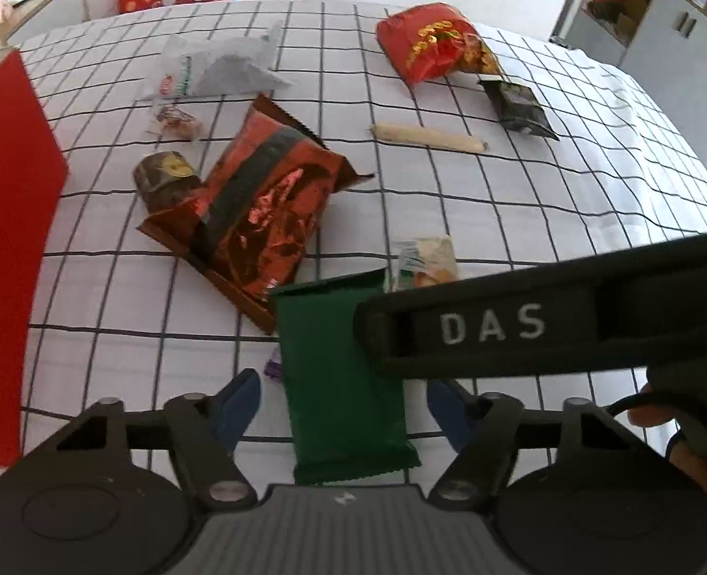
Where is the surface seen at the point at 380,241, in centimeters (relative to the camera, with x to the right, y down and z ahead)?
(1.5, -2.5, 21.1)

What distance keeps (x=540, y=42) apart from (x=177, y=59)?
0.464 meters

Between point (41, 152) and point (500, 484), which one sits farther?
point (41, 152)

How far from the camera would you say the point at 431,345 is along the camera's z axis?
77 millimetres

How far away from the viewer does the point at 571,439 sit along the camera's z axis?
0.232 feet

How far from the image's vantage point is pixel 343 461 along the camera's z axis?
13.6 centimetres

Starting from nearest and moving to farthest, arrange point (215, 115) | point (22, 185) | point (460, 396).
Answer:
1. point (460, 396)
2. point (22, 185)
3. point (215, 115)

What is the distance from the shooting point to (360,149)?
24.6 centimetres

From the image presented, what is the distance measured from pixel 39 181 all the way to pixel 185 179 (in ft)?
0.334

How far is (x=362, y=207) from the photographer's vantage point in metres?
0.221

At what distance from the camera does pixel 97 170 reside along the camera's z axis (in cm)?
21.4

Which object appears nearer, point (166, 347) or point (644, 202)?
point (166, 347)

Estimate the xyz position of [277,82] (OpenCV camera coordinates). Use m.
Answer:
(-0.054, -0.145, 0.246)

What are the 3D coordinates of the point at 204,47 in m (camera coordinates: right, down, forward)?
(-0.110, -0.178, 0.234)

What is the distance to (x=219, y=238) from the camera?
167mm

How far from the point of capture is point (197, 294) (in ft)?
0.599

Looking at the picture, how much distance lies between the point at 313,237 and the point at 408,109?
0.144 m

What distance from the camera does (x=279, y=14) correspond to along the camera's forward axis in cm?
34.5

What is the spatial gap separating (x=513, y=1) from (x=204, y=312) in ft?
4.041

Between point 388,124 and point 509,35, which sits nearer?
point 388,124

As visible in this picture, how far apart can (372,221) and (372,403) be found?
11.1 centimetres

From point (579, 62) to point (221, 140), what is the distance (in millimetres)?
492

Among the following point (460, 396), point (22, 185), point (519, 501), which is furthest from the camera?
point (22, 185)
